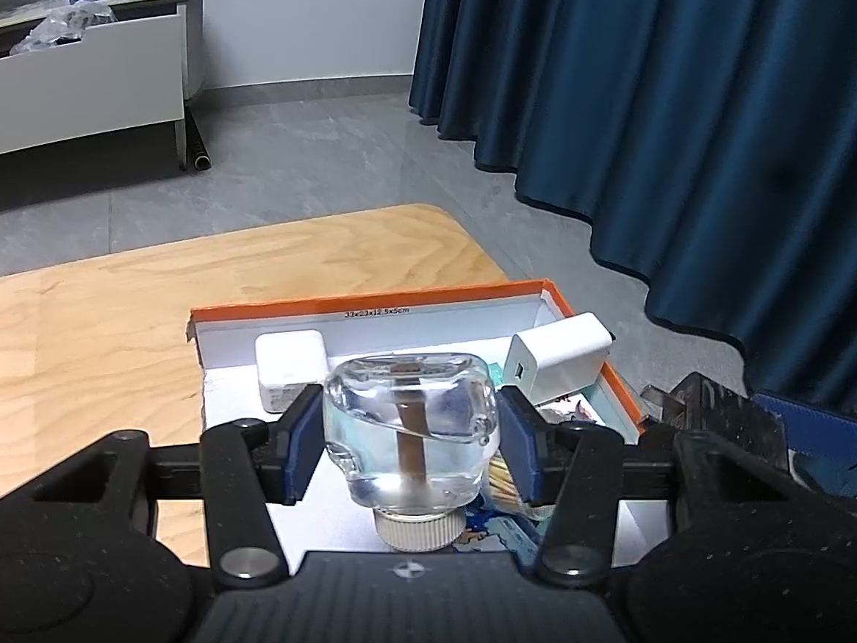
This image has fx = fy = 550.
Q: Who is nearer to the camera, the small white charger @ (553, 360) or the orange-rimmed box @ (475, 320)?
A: The small white charger.
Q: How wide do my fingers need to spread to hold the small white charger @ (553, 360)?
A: 6.4 centimetres.
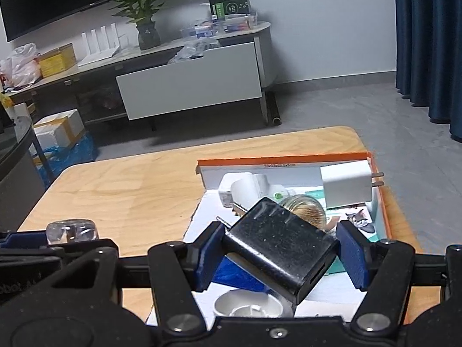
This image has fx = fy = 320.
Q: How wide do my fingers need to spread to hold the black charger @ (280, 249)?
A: 4.2 centimetres.
